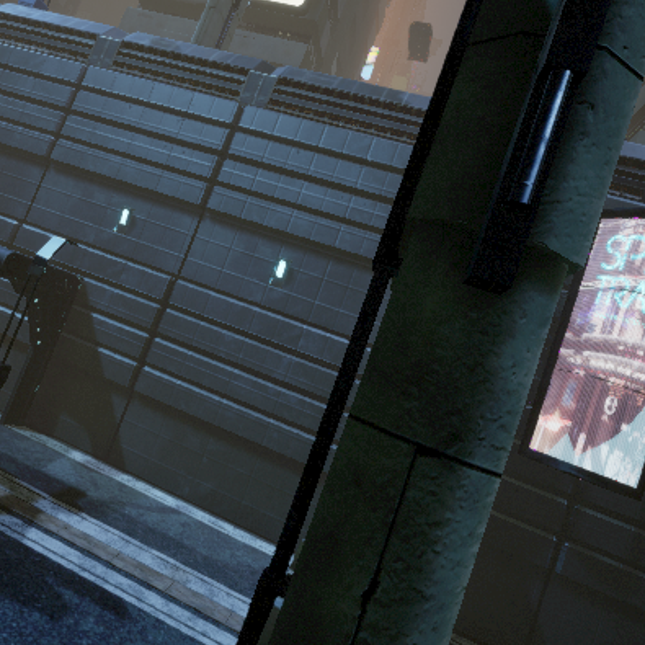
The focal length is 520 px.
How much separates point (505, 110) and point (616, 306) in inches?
549

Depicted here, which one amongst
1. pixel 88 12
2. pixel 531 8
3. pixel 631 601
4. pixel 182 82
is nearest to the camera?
pixel 531 8

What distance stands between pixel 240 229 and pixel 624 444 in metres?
11.5

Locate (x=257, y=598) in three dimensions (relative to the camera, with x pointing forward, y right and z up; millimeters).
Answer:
(3141, -404, -1604)

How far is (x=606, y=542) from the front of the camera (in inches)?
548

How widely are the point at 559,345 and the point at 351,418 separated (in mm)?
12998

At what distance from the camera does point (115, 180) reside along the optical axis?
16124 mm

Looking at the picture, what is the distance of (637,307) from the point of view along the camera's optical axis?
1456 centimetres

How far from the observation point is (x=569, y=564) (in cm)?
1392

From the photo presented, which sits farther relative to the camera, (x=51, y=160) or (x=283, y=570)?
(x=51, y=160)

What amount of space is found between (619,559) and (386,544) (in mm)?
14279

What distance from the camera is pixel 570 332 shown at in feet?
48.3

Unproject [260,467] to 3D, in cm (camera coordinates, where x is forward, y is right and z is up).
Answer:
(1491, -184, -405)

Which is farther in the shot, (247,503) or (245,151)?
(245,151)

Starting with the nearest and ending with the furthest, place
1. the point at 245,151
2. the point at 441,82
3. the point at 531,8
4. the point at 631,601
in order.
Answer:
the point at 531,8
the point at 441,82
the point at 631,601
the point at 245,151

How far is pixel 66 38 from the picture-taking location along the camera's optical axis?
17.4 meters

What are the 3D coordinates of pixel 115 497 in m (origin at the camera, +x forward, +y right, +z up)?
(13.09, -5.36, -4.45)

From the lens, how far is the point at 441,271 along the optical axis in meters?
2.31

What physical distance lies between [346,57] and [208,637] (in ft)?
127

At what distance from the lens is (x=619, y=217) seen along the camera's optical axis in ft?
45.9

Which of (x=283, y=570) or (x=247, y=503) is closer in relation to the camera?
(x=283, y=570)

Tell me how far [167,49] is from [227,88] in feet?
9.27

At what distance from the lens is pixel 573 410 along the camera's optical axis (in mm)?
14508
